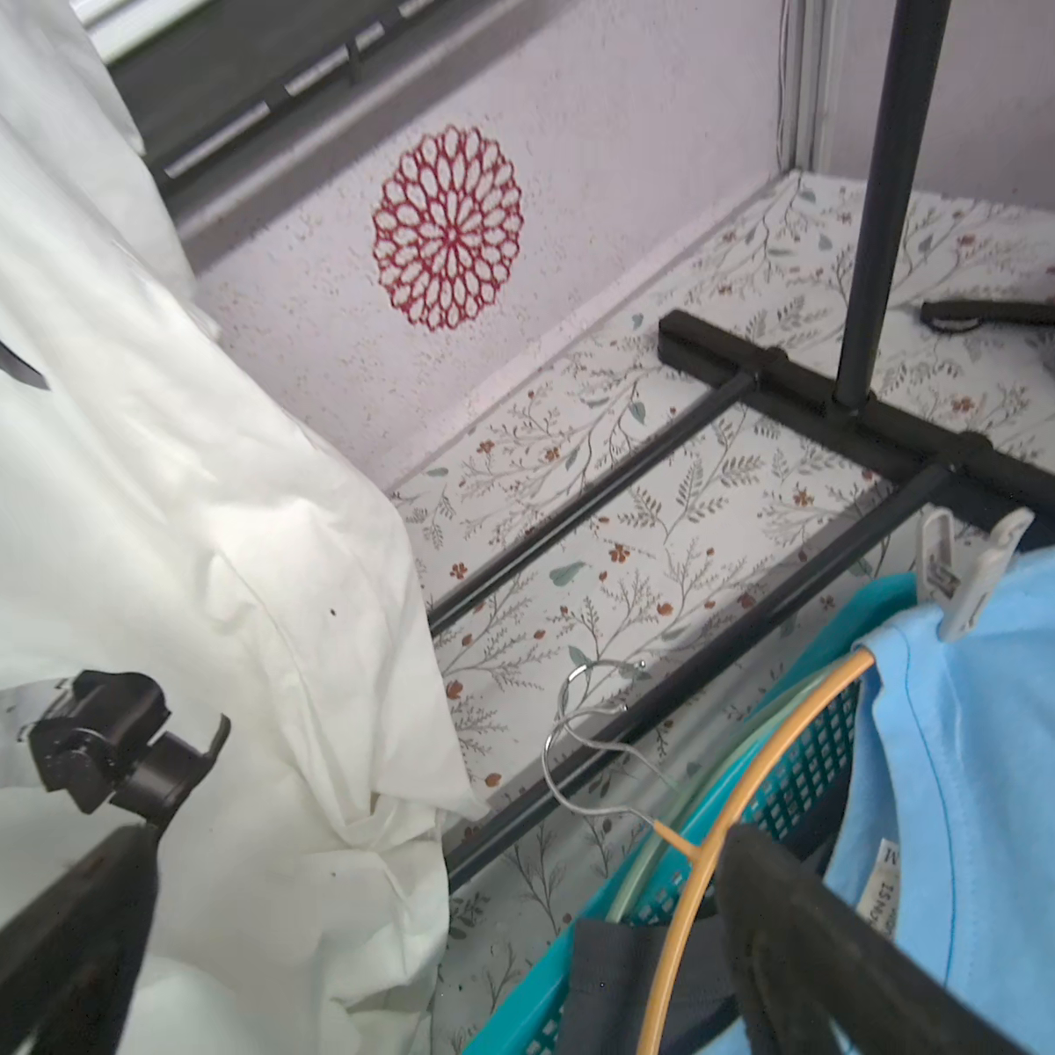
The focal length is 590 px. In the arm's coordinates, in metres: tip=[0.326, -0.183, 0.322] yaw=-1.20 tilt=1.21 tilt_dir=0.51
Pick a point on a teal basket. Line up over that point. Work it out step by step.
Teal basket: pixel (786, 796)
Spot straight below the gripper: (624, 981)
Gap right in the image ≈ 0.083 m
Gap up in the image ≈ 0.065 m
Image right, in the arm's axes = (cos(yaw), sin(yaw)) = (cos(-1.20), sin(-1.20)) = (0.362, -0.932)
Image up, in the arm's axes = (-sin(yaw), cos(yaw)) = (0.932, 0.362)
Move = gap right * image right + gap up * image up = 0.083 * (0.362, -0.932) + 0.065 * (0.932, 0.362) = (0.091, -0.054) m
Target = tip + move = (0.326, -0.183) + (0.091, -0.054) = (0.417, -0.237) m
Distance to move = sqrt(0.091^2 + (-0.054)^2) = 0.106 m
Lined up before the move (within 0.02 m)? 0.106 >= 0.02, so no
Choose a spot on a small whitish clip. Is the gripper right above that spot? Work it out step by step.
Small whitish clip: pixel (962, 595)
Spot straight below the gripper: (624, 981)
Gap right in the image ≈ 0.161 m
Gap up in the image ≈ 0.109 m
Image right, in the arm's axes = (cos(yaw), sin(yaw)) = (cos(-1.20), sin(-1.20)) = (0.362, -0.932)
Image up, in the arm's axes = (-sin(yaw), cos(yaw)) = (0.932, 0.362)
Move = gap right * image right + gap up * image up = 0.161 * (0.362, -0.932) + 0.109 * (0.932, 0.362) = (0.160, -0.111) m
Target = tip + move = (0.326, -0.183) + (0.160, -0.111) = (0.486, -0.294) m
Distance to move = sqrt(0.160^2 + (-0.111)^2) = 0.195 m
Lined up (within 0.02 m)? 0.195 >= 0.02, so no
